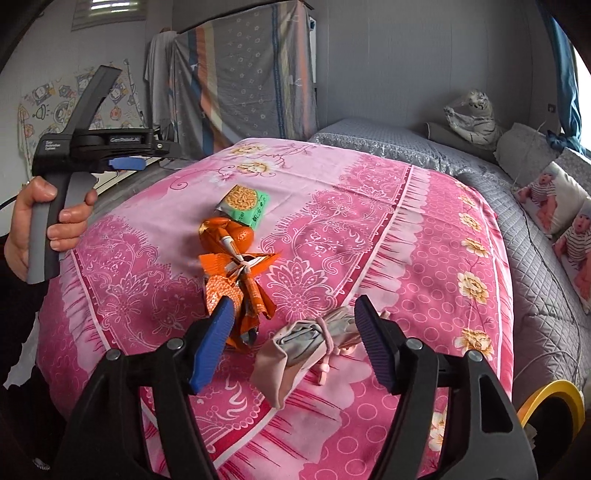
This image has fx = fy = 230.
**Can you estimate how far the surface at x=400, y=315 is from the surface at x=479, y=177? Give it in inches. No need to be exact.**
About 48 inches

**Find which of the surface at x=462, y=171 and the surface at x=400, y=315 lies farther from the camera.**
The surface at x=462, y=171

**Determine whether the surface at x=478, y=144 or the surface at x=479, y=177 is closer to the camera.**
The surface at x=479, y=177

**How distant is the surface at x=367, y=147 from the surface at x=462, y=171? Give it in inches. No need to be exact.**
About 24 inches

